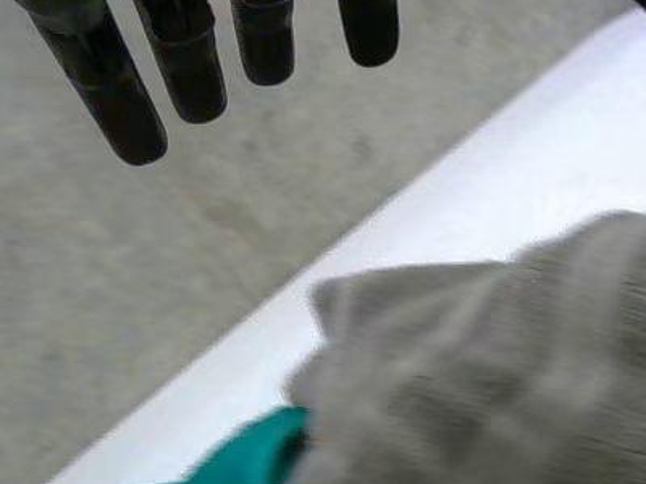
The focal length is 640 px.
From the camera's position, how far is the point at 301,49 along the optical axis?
0.764 metres

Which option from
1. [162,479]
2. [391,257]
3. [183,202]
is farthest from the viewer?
[183,202]

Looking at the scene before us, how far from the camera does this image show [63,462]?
2.237ft

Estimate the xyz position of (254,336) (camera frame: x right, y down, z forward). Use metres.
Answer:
(-0.071, 0.099, 0.666)

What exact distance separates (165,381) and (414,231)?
1.066ft

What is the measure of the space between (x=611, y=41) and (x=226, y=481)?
0.734 metres

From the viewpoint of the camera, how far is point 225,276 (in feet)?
2.422

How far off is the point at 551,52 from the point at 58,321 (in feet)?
2.362

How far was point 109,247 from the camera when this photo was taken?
2.283 ft

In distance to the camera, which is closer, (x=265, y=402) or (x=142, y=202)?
(x=265, y=402)

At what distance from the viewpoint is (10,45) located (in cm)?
66.5

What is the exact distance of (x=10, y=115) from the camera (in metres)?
0.665

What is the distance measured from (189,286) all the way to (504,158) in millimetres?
369

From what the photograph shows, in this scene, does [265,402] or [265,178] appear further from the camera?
[265,178]

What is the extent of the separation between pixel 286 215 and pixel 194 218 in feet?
0.347

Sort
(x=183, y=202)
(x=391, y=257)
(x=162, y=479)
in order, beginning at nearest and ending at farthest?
(x=162, y=479), (x=391, y=257), (x=183, y=202)

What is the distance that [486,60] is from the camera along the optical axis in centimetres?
85.2

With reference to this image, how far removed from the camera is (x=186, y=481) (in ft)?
1.199

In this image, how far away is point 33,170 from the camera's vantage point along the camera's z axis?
0.671m

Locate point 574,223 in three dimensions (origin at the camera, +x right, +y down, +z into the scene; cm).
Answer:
(17.0, -1.3, 41.8)

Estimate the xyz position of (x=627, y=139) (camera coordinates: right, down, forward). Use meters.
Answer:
(0.237, -0.080, 0.481)

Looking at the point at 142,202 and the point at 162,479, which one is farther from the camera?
the point at 142,202

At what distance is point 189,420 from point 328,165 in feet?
1.150
